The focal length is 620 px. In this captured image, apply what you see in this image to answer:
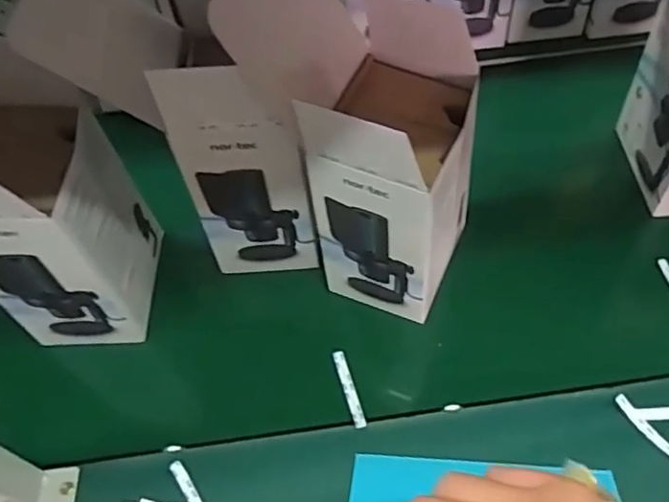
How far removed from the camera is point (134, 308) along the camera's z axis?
26.86 inches

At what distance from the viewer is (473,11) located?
85.2 centimetres

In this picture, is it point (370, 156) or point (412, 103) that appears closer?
point (370, 156)

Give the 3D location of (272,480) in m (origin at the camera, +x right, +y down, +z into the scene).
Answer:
(-0.058, 0.217, 0.597)

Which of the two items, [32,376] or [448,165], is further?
[32,376]

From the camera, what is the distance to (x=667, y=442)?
0.577 metres

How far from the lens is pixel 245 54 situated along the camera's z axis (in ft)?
1.552

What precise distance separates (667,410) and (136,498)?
0.516 m

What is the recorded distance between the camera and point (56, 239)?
536 millimetres

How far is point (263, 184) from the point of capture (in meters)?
0.609

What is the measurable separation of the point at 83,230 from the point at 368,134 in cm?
28.1

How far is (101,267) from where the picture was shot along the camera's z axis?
60.5cm

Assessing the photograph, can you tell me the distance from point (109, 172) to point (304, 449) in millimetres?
332

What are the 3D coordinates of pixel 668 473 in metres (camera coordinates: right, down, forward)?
(0.311, 0.207, 0.567)

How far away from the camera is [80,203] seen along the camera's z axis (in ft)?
1.817

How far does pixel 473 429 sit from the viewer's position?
0.624 m

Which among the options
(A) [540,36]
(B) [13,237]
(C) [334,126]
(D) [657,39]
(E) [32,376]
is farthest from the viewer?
(A) [540,36]

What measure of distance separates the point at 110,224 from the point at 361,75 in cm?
28.7

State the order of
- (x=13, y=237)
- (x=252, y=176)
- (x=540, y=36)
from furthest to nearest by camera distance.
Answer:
(x=540, y=36) → (x=252, y=176) → (x=13, y=237)

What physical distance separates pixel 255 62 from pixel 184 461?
38.3 centimetres

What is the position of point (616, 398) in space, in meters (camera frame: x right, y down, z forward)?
(0.277, 0.144, 0.599)

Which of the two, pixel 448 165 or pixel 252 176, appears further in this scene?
pixel 252 176

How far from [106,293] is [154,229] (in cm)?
14.9
